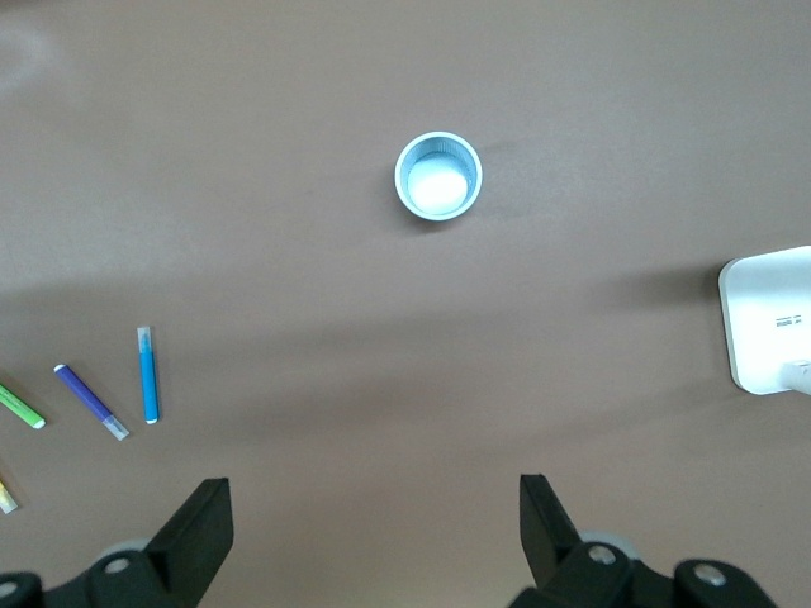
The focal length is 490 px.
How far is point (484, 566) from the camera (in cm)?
66.2
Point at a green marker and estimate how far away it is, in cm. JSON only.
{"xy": [9, 399], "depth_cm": 66.7}
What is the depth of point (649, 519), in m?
0.64
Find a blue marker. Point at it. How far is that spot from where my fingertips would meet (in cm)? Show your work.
Where the fingertips would meet: at (376, 484), depth ≈ 16.4 cm
Blue marker: at (145, 336), depth ≈ 64.9 cm
Forward = object depth - fingertip depth = 64.9 - 16.4 = 48.5 cm
Right of the fingertips ≈ -34.0 cm
Down from the fingertips ≈ -2.0 cm
Distance = √(forward² + right² + down²) = √(48.5² + (-34.0)² + (-2.0)²) = 59.3 cm
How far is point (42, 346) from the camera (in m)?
0.67
